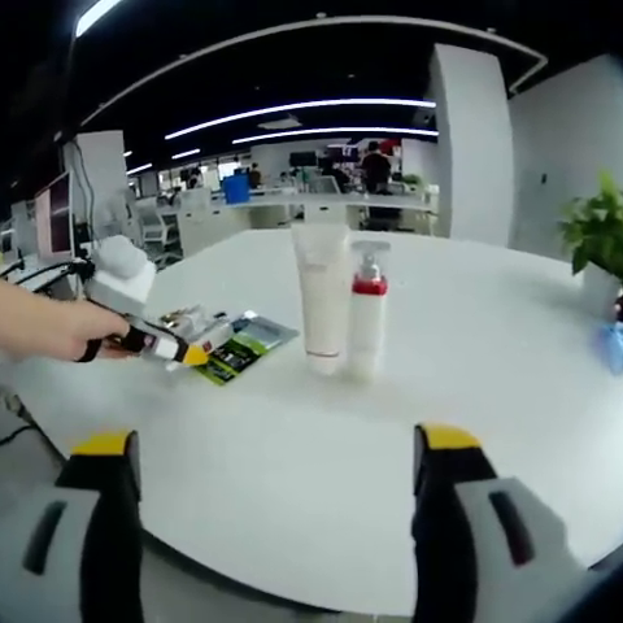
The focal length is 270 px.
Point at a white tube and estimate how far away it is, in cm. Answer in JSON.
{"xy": [322, 245], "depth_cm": 26.6}
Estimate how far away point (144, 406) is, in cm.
30.4
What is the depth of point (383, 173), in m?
3.436
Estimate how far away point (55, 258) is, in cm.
59.4
